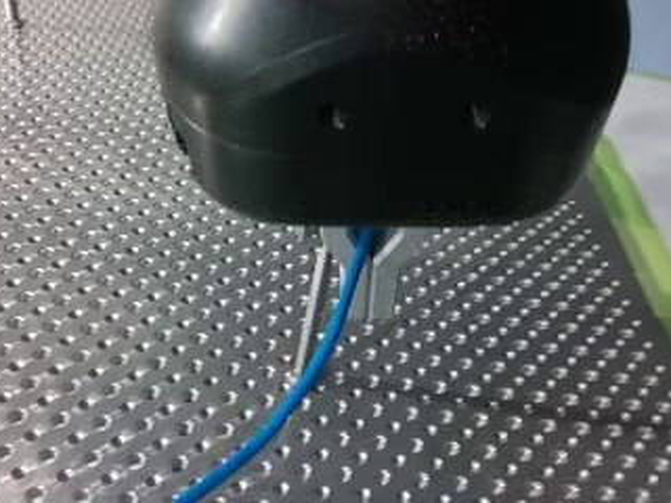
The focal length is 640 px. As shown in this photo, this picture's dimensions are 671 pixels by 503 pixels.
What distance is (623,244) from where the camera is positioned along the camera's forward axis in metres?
0.513

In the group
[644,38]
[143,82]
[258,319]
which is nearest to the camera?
[258,319]

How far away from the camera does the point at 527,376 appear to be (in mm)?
386

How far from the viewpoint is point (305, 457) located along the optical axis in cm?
31.7

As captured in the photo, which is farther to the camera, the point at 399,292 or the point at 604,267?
the point at 604,267

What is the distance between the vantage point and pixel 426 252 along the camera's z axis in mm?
462

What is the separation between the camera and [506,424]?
35.6 cm

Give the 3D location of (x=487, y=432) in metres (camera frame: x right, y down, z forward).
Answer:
(0.083, 0.100, 0.349)

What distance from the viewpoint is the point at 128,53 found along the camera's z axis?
2.020ft

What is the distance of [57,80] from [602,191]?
1.597 feet

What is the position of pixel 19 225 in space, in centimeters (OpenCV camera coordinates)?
(-20.4, -1.7, 41.1)

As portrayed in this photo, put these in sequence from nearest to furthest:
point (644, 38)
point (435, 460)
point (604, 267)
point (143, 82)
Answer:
1. point (435, 460)
2. point (604, 267)
3. point (143, 82)
4. point (644, 38)

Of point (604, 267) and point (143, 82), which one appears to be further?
point (143, 82)

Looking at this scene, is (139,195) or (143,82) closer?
(139,195)

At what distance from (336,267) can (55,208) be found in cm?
19.3

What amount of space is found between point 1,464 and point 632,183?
547 mm

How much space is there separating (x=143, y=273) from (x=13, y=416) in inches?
4.57

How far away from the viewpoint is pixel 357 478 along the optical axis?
0.314m

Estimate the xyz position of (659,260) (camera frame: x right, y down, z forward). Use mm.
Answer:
(253, 8, 505)

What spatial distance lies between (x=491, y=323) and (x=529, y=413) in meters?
0.069

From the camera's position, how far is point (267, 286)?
15.98 inches

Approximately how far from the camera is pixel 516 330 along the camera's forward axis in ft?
1.364

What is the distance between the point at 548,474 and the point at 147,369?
0.721 ft
